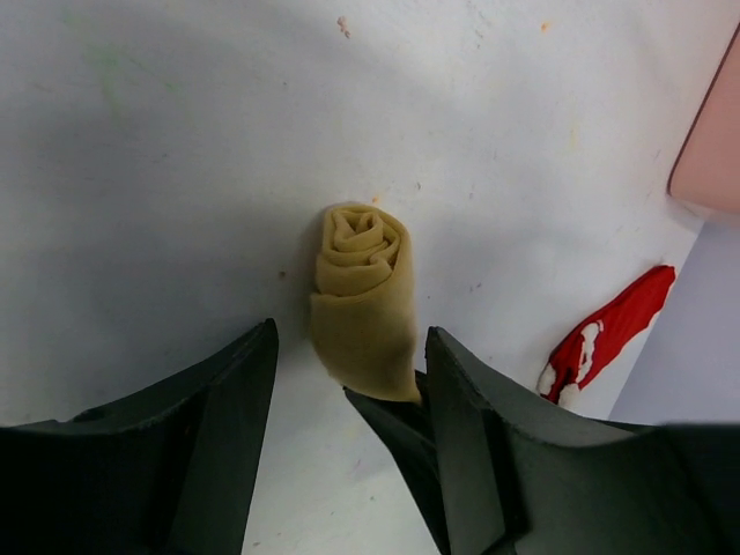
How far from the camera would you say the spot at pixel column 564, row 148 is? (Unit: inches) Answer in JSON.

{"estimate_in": 9.5}

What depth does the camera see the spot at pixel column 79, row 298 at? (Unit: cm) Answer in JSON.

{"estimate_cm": 10.8}

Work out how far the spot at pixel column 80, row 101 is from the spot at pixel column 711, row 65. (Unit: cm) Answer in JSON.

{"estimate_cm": 43.2}

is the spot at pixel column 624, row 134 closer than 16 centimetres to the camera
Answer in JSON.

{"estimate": false}

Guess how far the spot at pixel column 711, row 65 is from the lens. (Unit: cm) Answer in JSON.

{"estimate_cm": 34.6}

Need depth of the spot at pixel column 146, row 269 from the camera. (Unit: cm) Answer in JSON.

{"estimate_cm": 11.6}

